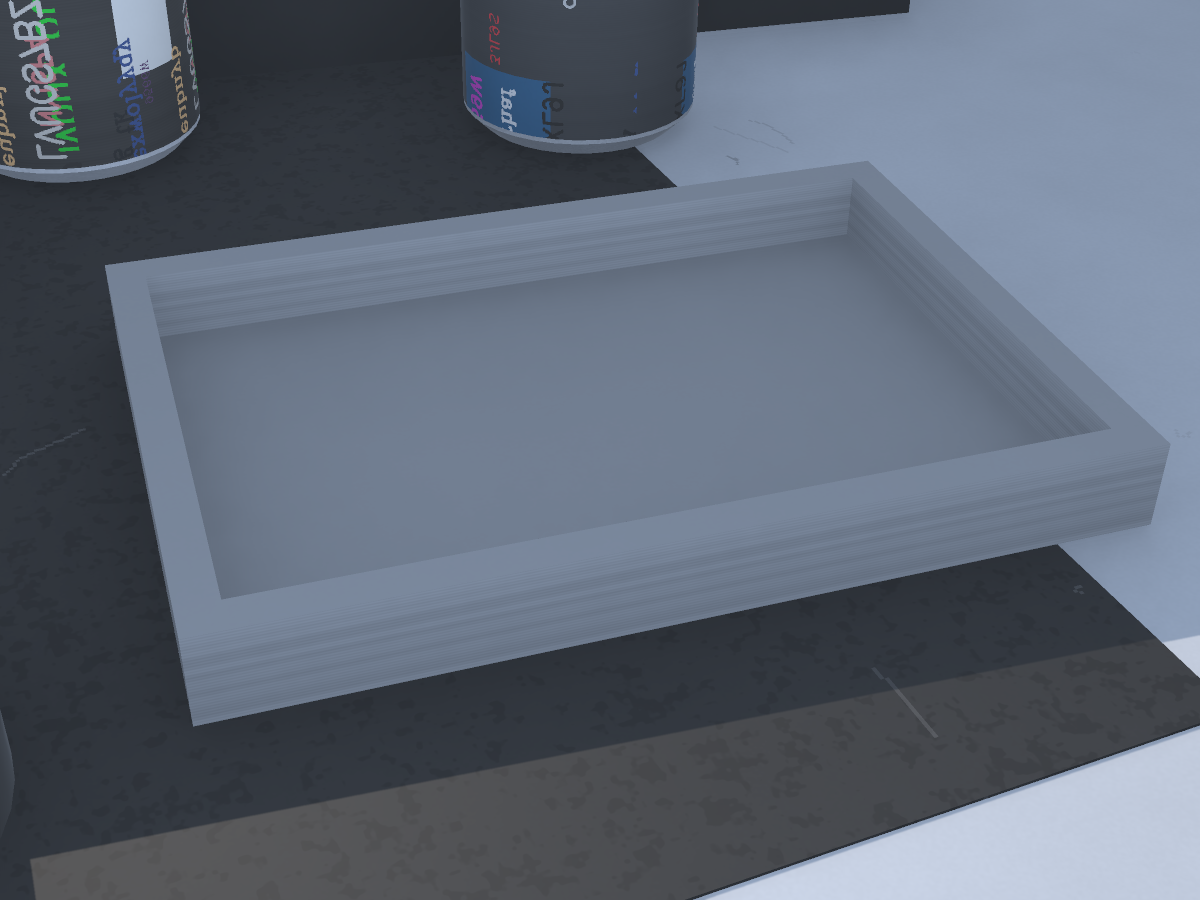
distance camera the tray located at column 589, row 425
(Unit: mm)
Approx. 281 mm.
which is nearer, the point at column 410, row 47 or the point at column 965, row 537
The point at column 965, row 537.
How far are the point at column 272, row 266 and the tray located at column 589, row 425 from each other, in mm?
Approx. 67 mm.
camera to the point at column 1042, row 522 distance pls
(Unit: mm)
Approx. 258 mm.
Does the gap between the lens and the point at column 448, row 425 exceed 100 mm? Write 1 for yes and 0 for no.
1
